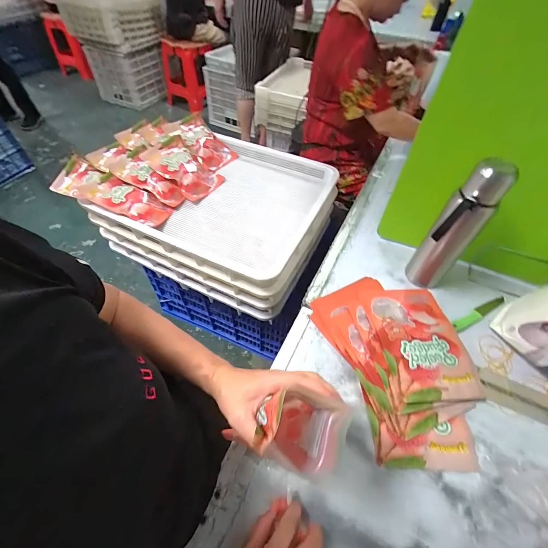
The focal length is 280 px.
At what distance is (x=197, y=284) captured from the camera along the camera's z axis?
825mm

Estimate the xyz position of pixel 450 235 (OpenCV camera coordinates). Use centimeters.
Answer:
(32.7, -7.0, 52.4)

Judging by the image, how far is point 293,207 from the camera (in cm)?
80.1

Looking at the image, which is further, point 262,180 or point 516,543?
point 262,180

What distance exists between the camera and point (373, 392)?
48.1cm

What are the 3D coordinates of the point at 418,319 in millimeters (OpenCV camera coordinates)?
(286, 90, 558)

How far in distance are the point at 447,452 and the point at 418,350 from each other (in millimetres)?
155

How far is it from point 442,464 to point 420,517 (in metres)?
0.081

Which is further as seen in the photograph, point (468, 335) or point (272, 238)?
point (272, 238)

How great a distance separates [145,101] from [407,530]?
9.716 feet

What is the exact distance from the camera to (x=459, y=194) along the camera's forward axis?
489 mm

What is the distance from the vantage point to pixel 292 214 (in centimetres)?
78.5

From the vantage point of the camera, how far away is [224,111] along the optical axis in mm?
2158

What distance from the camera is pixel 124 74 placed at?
2194mm

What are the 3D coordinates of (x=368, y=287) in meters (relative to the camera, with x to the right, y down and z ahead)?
(0.203, 0.029, 0.608)

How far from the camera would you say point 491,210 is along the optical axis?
1.538 feet

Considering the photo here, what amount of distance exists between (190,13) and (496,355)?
8.312 ft

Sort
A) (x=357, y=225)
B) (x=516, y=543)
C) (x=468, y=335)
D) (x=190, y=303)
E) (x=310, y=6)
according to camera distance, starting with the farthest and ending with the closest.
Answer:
(x=310, y=6) > (x=190, y=303) > (x=357, y=225) > (x=468, y=335) > (x=516, y=543)

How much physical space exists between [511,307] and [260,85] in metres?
1.368

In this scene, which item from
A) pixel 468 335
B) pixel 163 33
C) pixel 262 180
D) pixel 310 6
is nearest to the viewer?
pixel 468 335

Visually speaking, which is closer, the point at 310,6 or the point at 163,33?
the point at 310,6

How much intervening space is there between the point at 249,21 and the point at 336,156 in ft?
3.247

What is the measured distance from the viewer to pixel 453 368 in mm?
492
